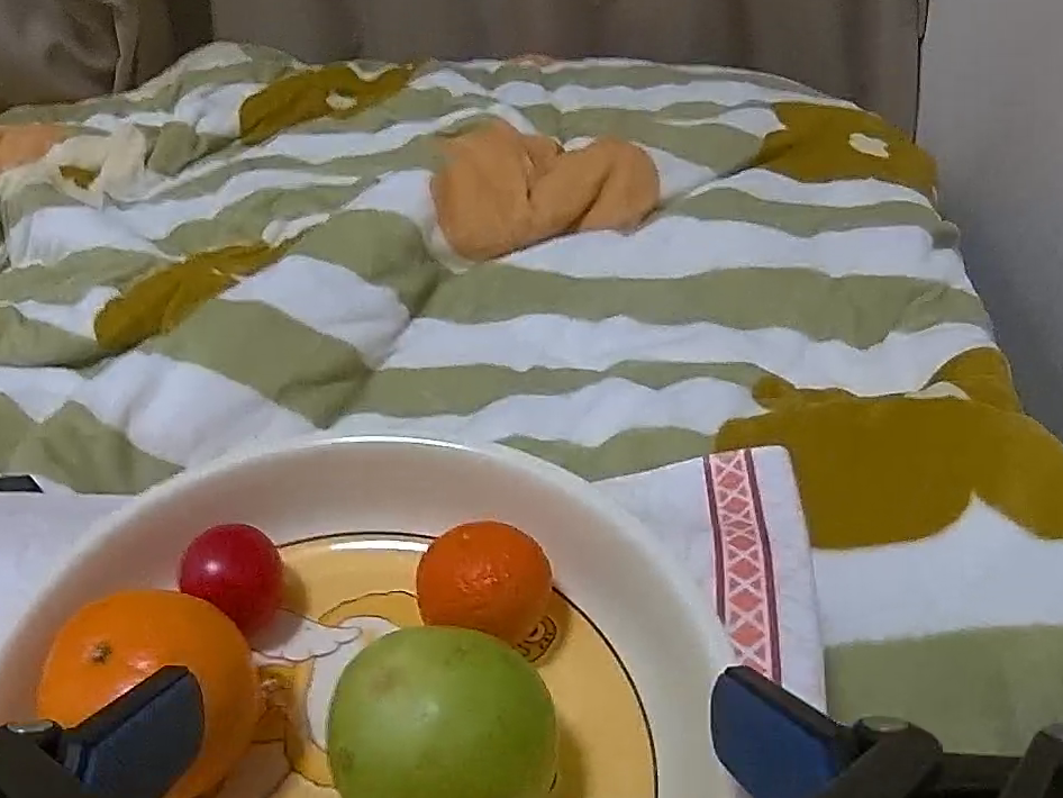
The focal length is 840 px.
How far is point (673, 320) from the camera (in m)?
0.63
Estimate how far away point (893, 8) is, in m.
0.91
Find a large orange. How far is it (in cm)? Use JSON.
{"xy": [117, 641], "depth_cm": 18.6}
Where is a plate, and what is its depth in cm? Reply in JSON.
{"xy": [629, 651], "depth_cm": 21.3}
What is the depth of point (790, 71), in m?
1.13
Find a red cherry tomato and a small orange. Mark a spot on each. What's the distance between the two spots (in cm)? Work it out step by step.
Red cherry tomato: pixel (229, 564), depth ≈ 22.8 cm
Small orange: pixel (485, 574), depth ≈ 21.1 cm
Difference across the image ≈ 7.0 cm
Depth difference = 22.8 - 21.1 = 1.7 cm
Straight-line distance = √(difference across the image² + depth difference²) = √(7.0² + 1.7²) = 7.2 cm
